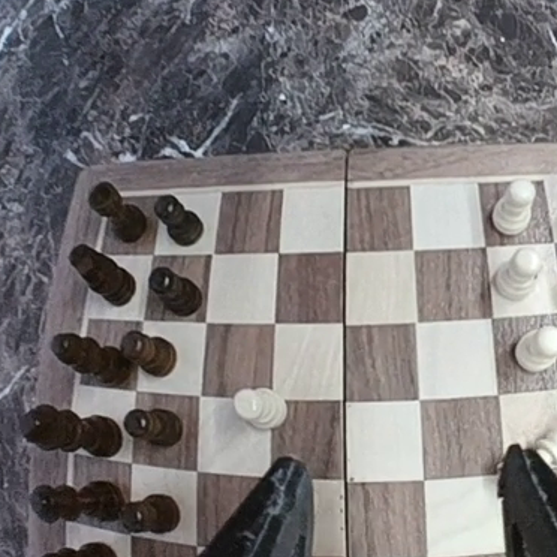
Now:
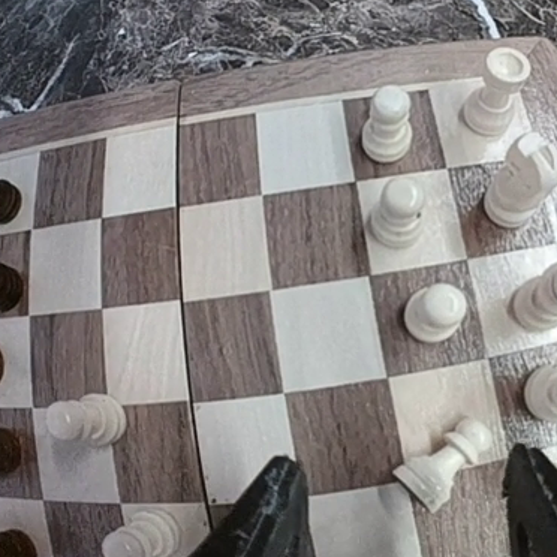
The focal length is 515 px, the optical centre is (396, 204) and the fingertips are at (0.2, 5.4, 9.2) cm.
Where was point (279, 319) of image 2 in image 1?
[421, 345]
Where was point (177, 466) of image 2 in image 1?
[325, 450]
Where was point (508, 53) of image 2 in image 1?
out of view
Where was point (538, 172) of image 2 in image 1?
out of view
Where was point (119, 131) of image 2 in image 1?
[294, 185]
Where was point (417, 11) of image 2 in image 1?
[532, 110]
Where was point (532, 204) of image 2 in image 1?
out of view
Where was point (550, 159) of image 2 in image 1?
out of view
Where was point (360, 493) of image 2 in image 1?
[468, 480]
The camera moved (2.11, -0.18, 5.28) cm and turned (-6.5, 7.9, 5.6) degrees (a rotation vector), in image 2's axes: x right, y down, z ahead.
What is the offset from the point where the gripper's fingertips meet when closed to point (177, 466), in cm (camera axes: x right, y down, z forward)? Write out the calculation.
In image 1: (325, 450)
Lens distortion: too large to triangulate
Depth ~ 12.7 cm
Right of the camera ~ -6.4 cm
Down from the camera ~ 7.6 cm
From the fingertips = (right, down, depth) - fingertips = (-6.4, 7.6, 12.7) - (0.2, 5.4, 9.2) = (-6.6, 2.2, 3.5) cm
Is that point where the fingertips would close? no
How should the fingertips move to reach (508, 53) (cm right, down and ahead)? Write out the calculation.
In image 1: out of view, so can't triangulate
Depth ~ 14.6 cm
Right of the camera ~ 3.3 cm
Down from the camera ~ -4.5 cm
From the fingertips = (right, down, depth) - fingertips = (3.3, -4.5, 14.6) - (0.2, 5.4, 9.2) = (3.1, -9.9, 5.4) cm
Is that point where the fingertips would close? no
